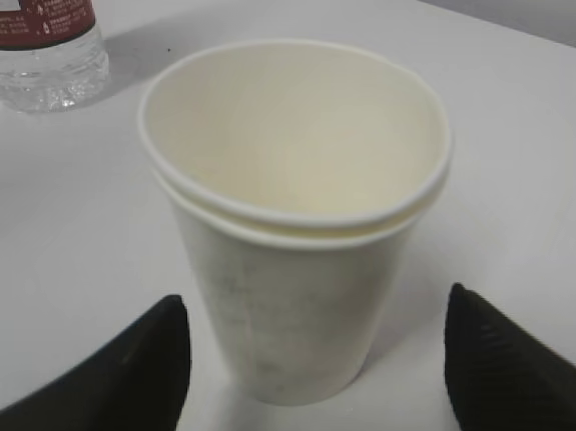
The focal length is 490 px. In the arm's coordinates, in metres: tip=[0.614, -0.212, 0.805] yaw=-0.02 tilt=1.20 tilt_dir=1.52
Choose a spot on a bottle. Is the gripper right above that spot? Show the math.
Bottle: at (54, 60)
Where the gripper would land: (307, 389)
Gap right in the image ≈ -0.127 m
Gap up in the image ≈ 0.169 m
Image right, in the arm's axes = (cos(yaw), sin(yaw)) = (cos(-0.02), sin(-0.02)) = (1.000, -0.020)
Image up, in the arm's axes = (-sin(yaw), cos(yaw)) = (0.020, 1.000)
Move = gap right × image right + gap up × image up = -0.127 × (1.000, -0.020) + 0.169 × (0.020, 1.000) = (-0.124, 0.172) m
Goal = tip + move = (0.614, -0.212) + (-0.124, 0.172) = (0.490, -0.040) m
Length of the move = √((-0.124)² + 0.172²) = 0.212 m
Lined up (within 0.02 m)? 0.212 ≥ 0.02, so no
